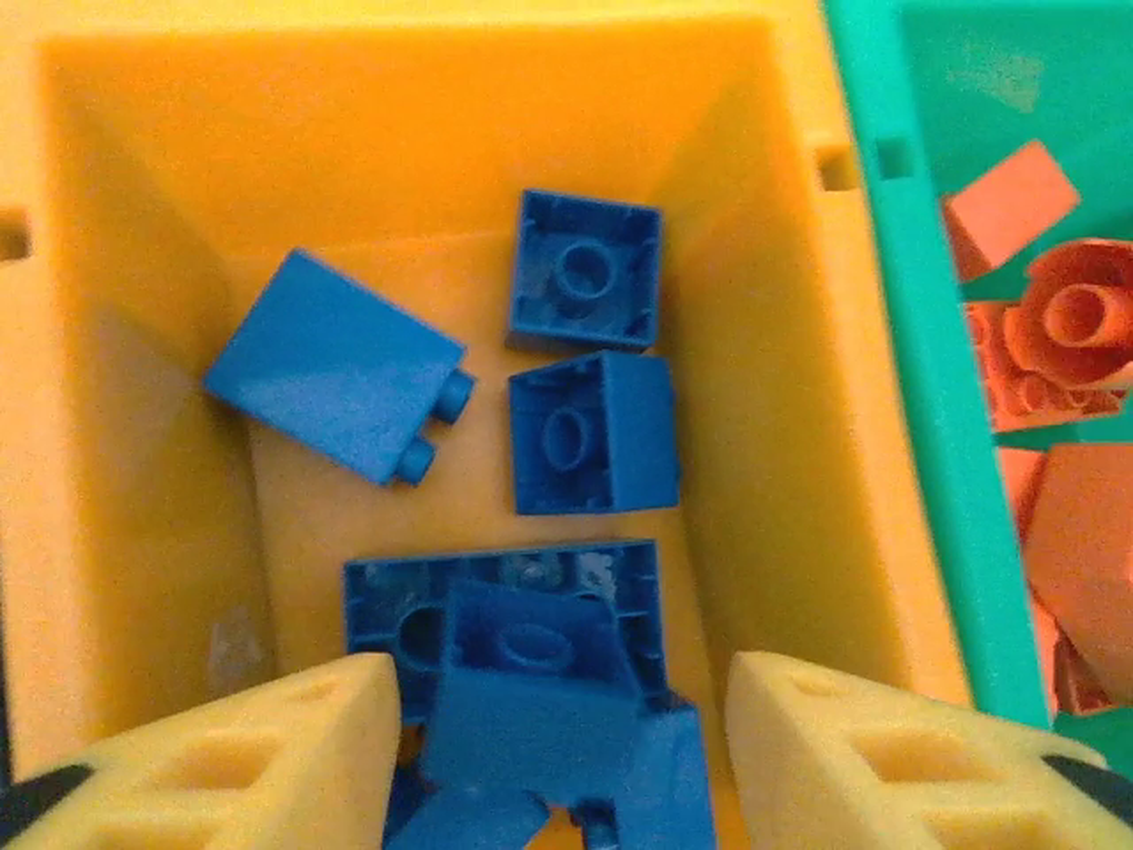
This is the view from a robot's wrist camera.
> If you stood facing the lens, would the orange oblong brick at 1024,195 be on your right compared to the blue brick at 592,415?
no
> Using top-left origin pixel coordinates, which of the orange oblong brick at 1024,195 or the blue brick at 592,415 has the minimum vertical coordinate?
the orange oblong brick
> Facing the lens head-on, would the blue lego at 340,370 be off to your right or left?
right
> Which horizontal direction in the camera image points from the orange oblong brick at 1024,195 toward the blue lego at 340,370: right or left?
left
